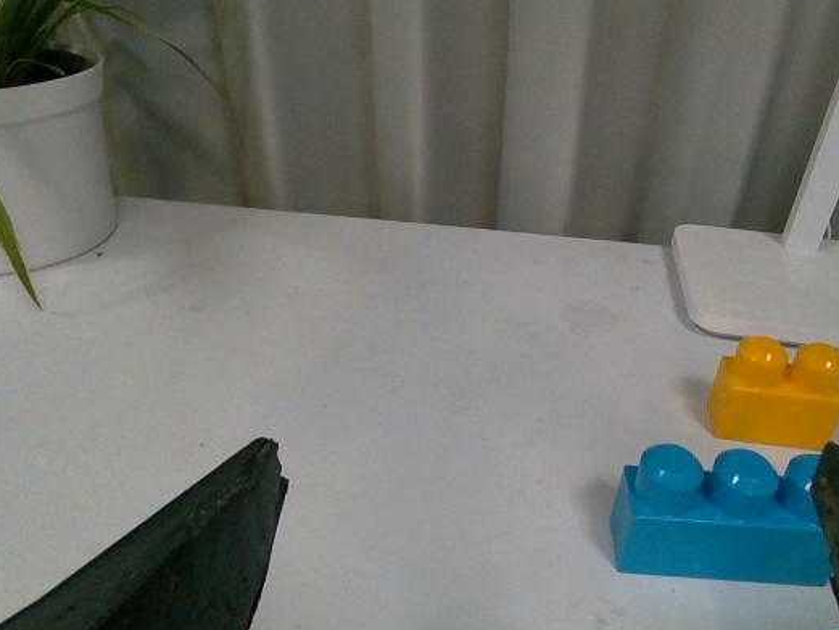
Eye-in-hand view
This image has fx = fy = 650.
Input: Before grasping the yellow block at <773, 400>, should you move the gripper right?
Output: yes
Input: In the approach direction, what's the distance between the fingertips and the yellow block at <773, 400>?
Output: Only counting the approach direction, the yellow block at <773, 400> is forward of the fingertip plane by 21.2 cm.
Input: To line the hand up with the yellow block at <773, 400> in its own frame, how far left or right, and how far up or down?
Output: To line the gripper up with the yellow block at <773, 400> in its own frame, it should move 15.2 cm right and 13.7 cm down.
